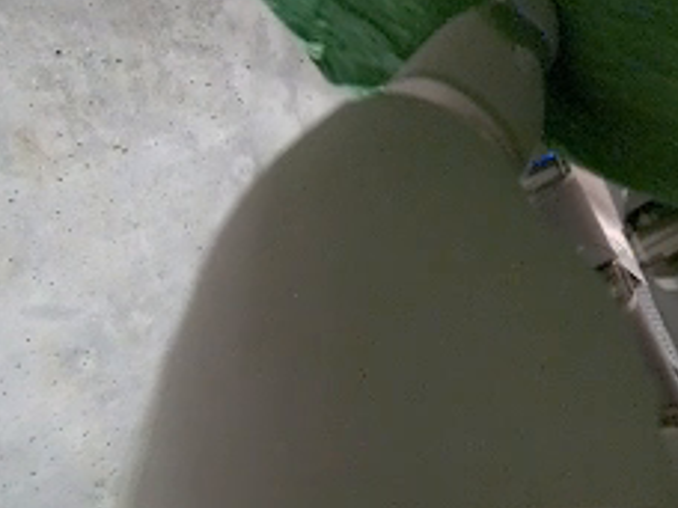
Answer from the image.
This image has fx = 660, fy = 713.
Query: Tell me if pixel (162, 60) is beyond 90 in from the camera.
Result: Nope
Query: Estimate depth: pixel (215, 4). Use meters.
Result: 0.888 m
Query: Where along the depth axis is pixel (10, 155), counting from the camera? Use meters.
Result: 0.869 m
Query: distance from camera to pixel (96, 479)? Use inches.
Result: 45.5 in
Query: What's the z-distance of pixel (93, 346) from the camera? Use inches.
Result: 40.9 in
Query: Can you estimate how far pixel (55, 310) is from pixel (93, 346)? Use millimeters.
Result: 76 mm
